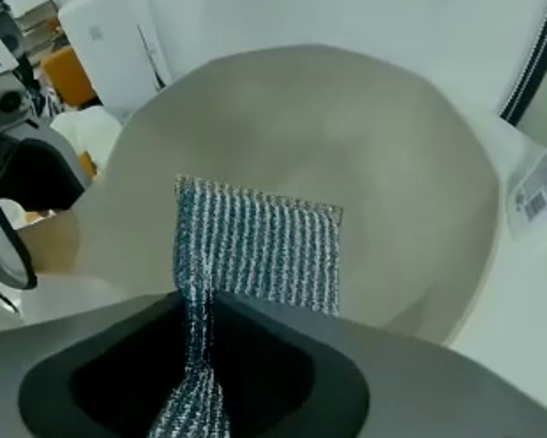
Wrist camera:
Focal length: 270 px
Operator: In the actual world, point (147, 59) is how far from point (126, 313) (cm)? Tell me briefly.
Robot: Somewhere around 121.2 centimetres.
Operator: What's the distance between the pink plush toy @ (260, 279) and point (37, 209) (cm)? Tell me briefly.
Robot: I don't see a pink plush toy.
Operator: Give a pixel on the scrubber, and its distance along the optical axis in cm.
Robot: (247, 248), 12.7 centimetres
